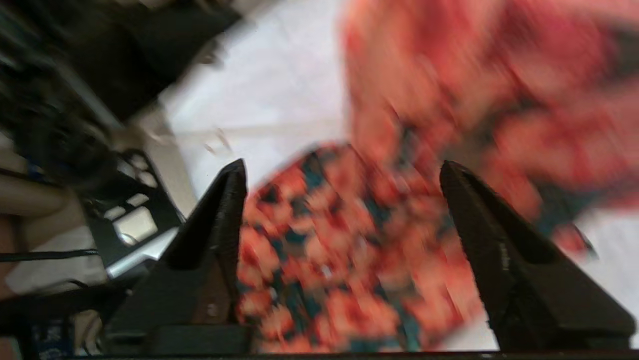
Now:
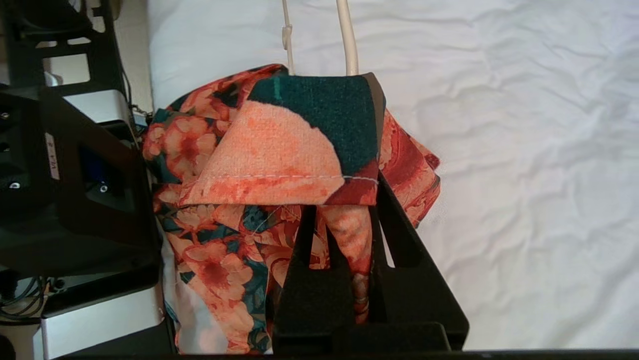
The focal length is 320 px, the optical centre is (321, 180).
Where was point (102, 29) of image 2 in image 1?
[153, 184]
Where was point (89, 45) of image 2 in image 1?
[148, 202]
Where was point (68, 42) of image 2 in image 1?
[131, 203]
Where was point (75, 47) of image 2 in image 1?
[137, 206]
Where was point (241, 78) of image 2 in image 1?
[275, 179]
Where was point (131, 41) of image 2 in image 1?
[175, 181]
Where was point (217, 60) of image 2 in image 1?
[249, 170]
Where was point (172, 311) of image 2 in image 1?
out of view
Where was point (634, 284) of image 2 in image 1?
out of view
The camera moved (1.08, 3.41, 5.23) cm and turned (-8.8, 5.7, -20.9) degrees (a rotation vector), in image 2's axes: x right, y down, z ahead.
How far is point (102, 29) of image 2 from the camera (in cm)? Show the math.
In image 1: (153, 184)
Lens distortion: small
Corrected for the turn = (153, 184) rotated by (8.8, -5.7, 20.9) degrees = (126, 62)
Parallax in y = 62 - 29 = 33 px
Pixels from centre = 62 - 180 = -118 px
Depth = (focal length × move down - pixels from centre × move ahead) / parallax = (320 × 3.41 - (-118) × 5.23) / 33 = (1091.2 - (-617.14)) / 33 = 1708.34 / 33 = 51.8 cm
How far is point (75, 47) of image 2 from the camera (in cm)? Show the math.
In image 1: (137, 206)
Lens distortion: small
Corrected for the turn = (137, 206) rotated by (8.8, -5.7, 20.9) degrees = (101, 79)
Parallax in y = 79 - 47 = 32 px
Pixels from centre = 79 - 180 = -101 px
Depth = (focal length × move down - pixels from centre × move ahead) / parallax = (320 × 3.41 - (-101) × 5.23) / 32 = (1091.2 - (-528.23)) / 32 = 1619.43 / 32 = 50.6 cm
